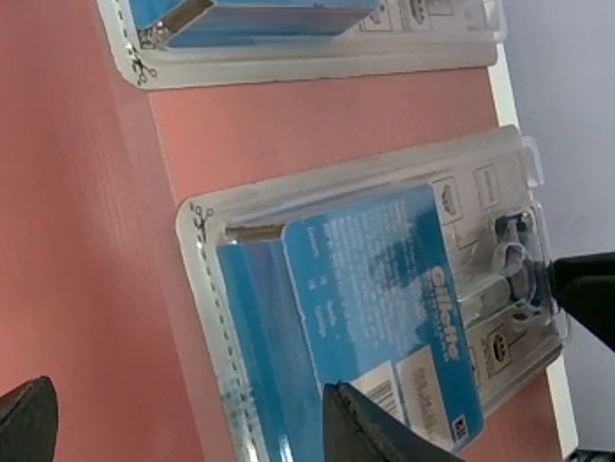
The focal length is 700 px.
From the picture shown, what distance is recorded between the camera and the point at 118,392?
33.4 centimetres

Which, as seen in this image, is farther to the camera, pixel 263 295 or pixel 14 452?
pixel 263 295

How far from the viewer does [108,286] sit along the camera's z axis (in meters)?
0.340

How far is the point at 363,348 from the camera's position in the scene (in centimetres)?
18.3

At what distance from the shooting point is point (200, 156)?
182 mm

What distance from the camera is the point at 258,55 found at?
201mm

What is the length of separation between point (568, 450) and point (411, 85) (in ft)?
2.219

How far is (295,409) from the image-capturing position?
6.84 inches

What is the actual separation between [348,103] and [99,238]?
0.163m

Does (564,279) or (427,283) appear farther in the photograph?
(564,279)

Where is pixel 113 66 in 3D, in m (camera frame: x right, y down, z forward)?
(-0.047, -0.039, 0.167)

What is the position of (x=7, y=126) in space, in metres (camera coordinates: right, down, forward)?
(-0.138, -0.049, 0.313)

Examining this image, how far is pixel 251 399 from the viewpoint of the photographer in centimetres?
17.7

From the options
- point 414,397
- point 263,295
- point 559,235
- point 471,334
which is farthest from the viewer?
point 559,235

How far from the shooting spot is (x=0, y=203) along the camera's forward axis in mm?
304

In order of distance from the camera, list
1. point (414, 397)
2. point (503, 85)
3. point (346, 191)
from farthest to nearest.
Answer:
1. point (503, 85)
2. point (346, 191)
3. point (414, 397)

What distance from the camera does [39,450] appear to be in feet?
0.411

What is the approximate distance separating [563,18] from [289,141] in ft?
2.258

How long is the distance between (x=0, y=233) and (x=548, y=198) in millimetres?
685

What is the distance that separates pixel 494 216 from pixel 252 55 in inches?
4.81

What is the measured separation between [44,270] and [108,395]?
0.228 ft

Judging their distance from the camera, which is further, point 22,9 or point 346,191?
point 22,9

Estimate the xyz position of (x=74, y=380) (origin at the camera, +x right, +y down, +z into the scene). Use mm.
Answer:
(-111, 71, 316)
